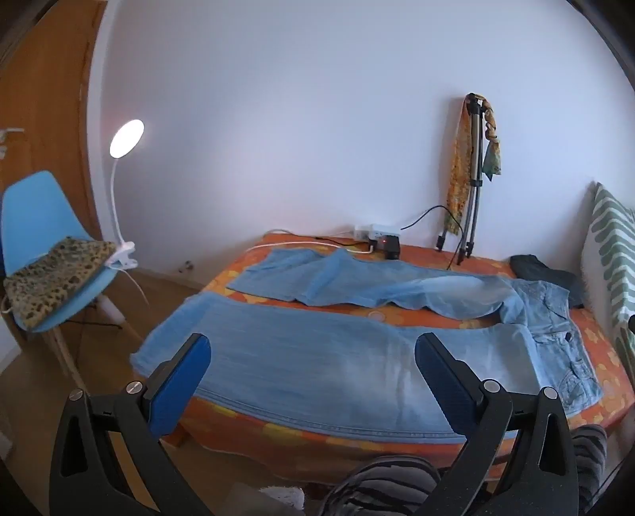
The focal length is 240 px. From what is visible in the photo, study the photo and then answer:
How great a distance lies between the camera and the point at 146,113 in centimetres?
78.5

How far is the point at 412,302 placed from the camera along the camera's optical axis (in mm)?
469

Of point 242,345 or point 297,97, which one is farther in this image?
point 297,97

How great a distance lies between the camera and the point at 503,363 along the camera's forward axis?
11.66 inches

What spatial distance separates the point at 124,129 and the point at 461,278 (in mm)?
845

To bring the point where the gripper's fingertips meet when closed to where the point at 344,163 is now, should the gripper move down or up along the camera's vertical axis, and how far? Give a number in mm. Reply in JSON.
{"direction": "up", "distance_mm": 342}

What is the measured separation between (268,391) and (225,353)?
0.107 meters

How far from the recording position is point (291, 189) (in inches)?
30.86

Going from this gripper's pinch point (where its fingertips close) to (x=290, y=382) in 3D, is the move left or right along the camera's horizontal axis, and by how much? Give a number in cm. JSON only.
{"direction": "left", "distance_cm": 3.1}

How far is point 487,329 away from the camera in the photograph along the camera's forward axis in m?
0.374

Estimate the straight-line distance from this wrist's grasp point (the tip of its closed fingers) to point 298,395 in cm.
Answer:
21.2

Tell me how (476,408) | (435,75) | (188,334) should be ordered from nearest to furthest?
1. (476,408)
2. (188,334)
3. (435,75)

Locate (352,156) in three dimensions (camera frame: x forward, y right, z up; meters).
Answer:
(0.677, 0.118, 0.324)

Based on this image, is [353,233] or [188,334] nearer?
[188,334]

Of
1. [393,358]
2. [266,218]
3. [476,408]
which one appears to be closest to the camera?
[476,408]

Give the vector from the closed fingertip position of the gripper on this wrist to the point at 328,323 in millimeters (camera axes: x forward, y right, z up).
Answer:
(295, 27, -72)

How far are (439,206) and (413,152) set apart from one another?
7.17 inches

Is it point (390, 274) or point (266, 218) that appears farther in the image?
point (266, 218)

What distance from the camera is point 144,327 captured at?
0.878 meters

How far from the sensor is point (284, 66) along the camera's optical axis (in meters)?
0.584

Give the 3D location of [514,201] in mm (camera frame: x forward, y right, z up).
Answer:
(563, 646, 201)

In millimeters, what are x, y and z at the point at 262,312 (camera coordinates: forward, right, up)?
(456, -98, -94)

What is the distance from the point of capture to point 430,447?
0.668 feet

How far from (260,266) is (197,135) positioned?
24.40 inches

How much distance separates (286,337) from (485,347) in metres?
0.360

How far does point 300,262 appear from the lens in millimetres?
629

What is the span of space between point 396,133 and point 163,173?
982 millimetres
